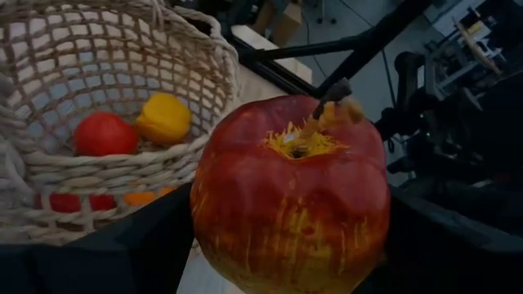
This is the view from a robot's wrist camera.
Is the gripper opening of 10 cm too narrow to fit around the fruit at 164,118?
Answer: No.
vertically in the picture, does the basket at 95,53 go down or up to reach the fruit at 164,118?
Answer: Down.
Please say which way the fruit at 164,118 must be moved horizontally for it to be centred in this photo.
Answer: Right.
